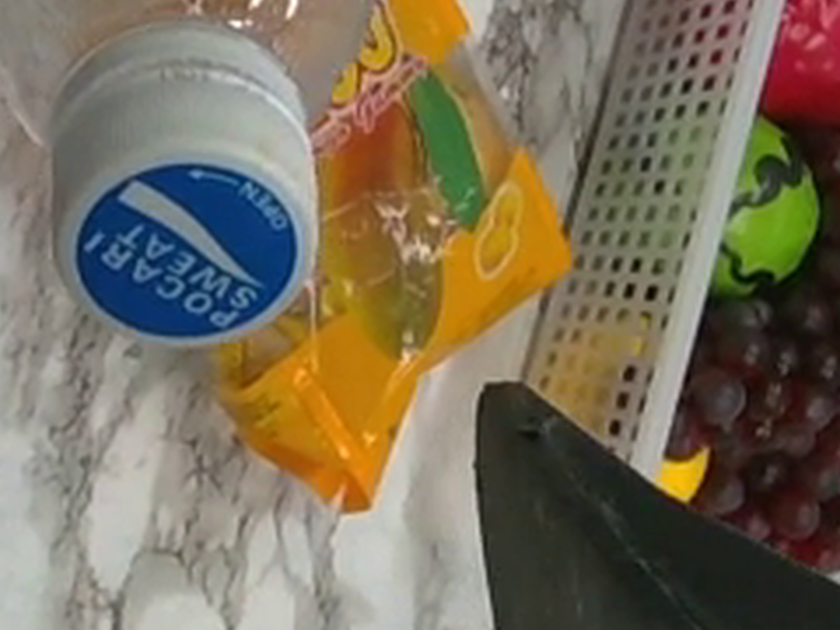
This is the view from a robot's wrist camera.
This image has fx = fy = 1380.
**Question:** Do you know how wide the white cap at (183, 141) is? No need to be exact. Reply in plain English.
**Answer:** It measures about 3cm.

